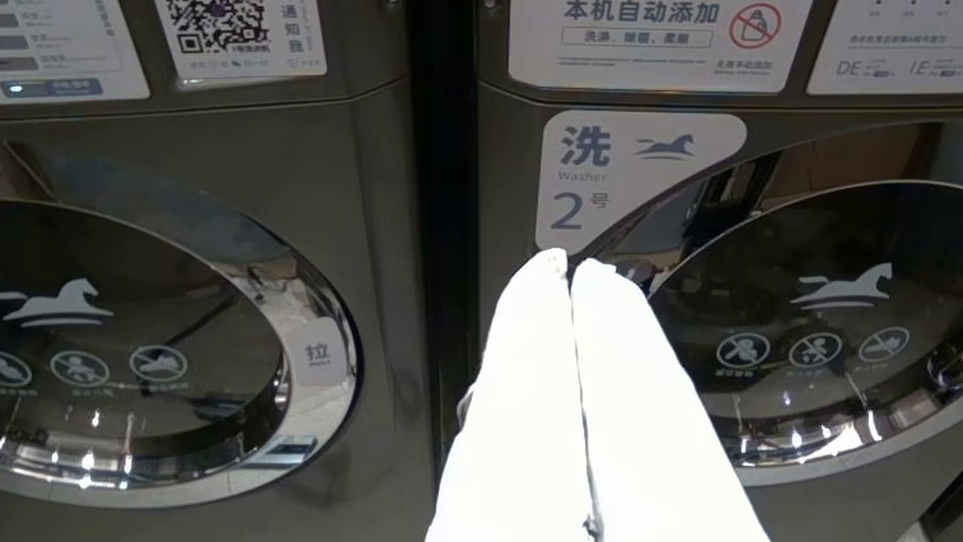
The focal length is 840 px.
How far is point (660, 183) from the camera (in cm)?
64.9
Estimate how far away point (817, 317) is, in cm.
81.6
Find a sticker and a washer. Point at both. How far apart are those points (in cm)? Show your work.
Sticker: at (641, 15), depth ≈ 53.5 cm
Washer: at (879, 101), depth ≈ 59.3 cm
Difference across the image ≈ 18.3 cm
Depth difference = 59.3 - 53.5 = 5.8 cm
Straight-line distance = √(difference across the image² + depth difference²) = √(18.3² + 5.8²) = 19.2 cm
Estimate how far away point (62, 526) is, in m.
1.046
